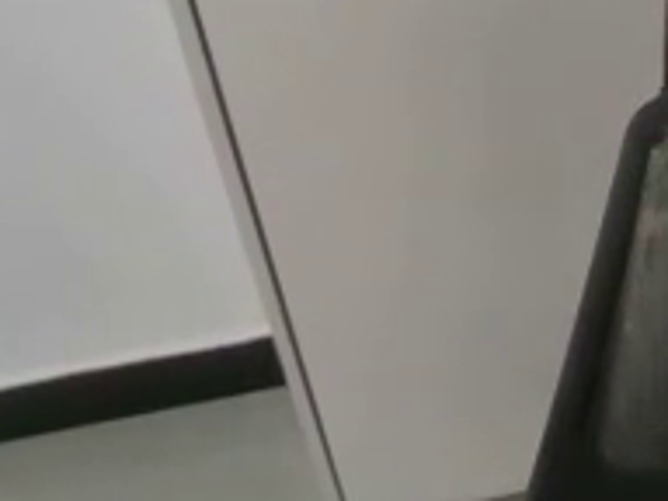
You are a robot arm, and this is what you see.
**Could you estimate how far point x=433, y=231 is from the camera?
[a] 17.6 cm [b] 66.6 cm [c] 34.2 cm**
b

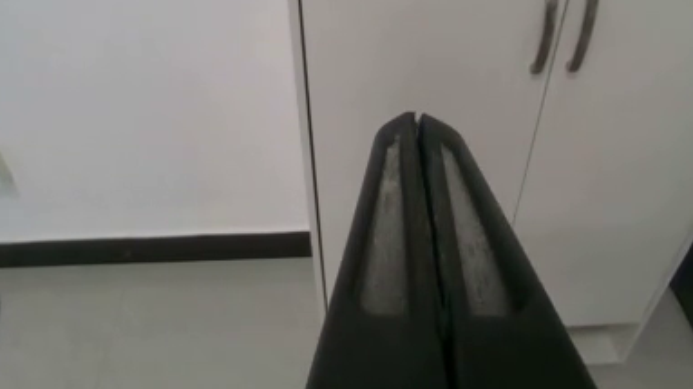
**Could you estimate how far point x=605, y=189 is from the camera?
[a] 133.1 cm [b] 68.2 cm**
b

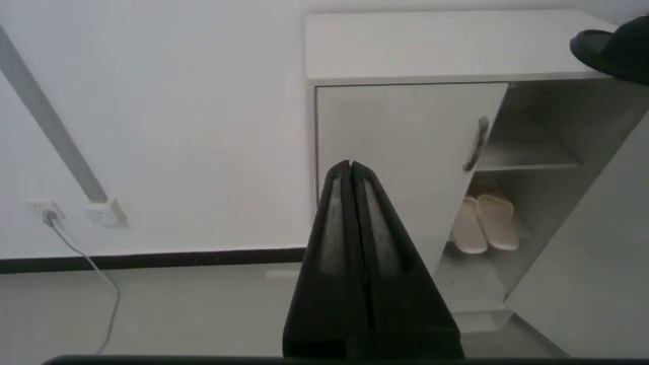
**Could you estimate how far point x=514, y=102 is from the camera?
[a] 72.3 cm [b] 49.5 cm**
a

